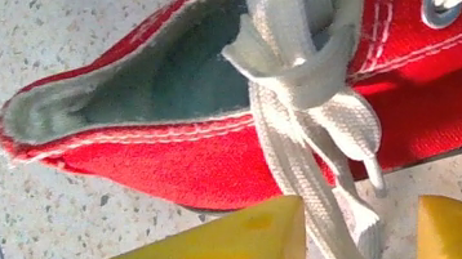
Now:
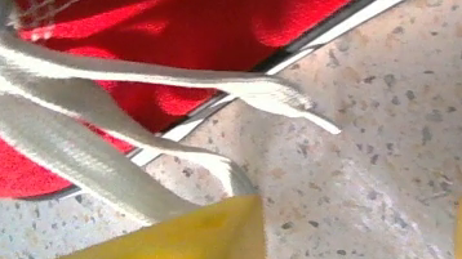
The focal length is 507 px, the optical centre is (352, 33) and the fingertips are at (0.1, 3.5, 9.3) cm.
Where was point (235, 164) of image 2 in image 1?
[379, 222]
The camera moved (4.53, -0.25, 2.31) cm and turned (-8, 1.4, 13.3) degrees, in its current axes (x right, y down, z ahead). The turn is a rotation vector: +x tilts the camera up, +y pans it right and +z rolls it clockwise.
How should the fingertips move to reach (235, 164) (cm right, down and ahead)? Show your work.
Match in image 1: (379, 222)
Lens distortion: small
With the camera's turn undone = (379, 222) rotated by (8, -1.4, -13.3) degrees = (399, 136)
Parallax in x = 399 − 235 = 164 px
Pixels from centre = 399 − 352 = 47 px
Depth = (focal length × move right − pixels from centre × move ahead) ÷ parallax = (507 × 4.53 − 47 × 2.31) ÷ 164 = (2296.71 − 108.57) ÷ 164 = 2188.14 ÷ 164 = 13.3 cm
Right of the camera = (x − centre x) × depth ÷ focal length = (235 − 352) × 13.3 ÷ 507 = -3.1 cm
Down from the camera = (y − centre y) × depth ÷ focal length = (164 − 33) × 13.3 ÷ 507 = 3.4 cm
From the fingertips = (right, down, depth) − fingertips = (-3.1, 3.4, 13.3) − (0.1, 3.5, 9.3) = (-3.2, -0.1, 4.0) cm
Between the fingers? no
